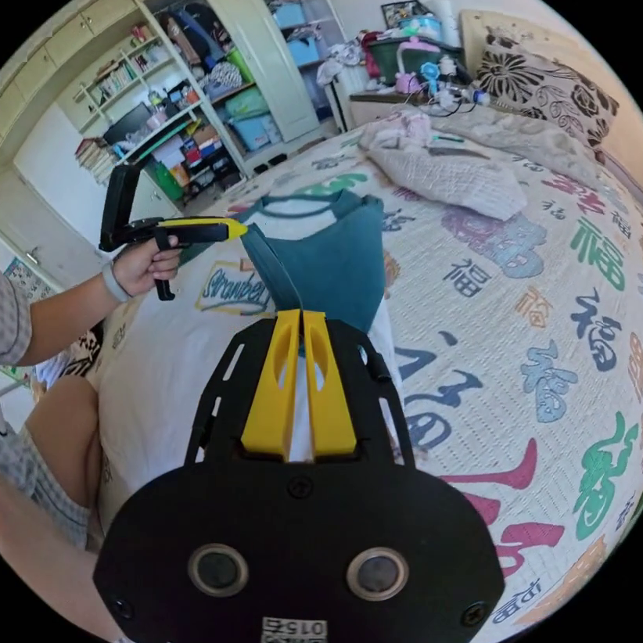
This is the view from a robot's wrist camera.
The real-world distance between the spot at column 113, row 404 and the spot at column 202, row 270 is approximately 34.6 cm.
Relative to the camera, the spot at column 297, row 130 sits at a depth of 166.7 cm.
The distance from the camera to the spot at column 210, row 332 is 31.6 cm.
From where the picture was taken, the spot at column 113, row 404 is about 30.3 cm away.
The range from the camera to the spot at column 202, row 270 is 40.6 cm.
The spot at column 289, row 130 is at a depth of 163.4 cm.
